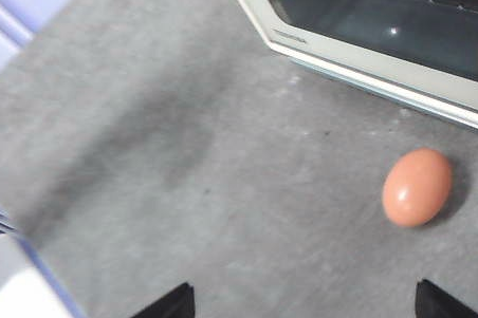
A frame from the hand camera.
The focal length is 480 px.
[request] How far is the egg at x=417, y=186 from where the picture was taken?
1. 1.163 m 2. 0.320 m 3. 0.610 m
[reply] 2. 0.320 m
[request] Does the width of the egg at x=417, y=186 exceed 0.03 m?
1. No 2. Yes
[reply] 2. Yes
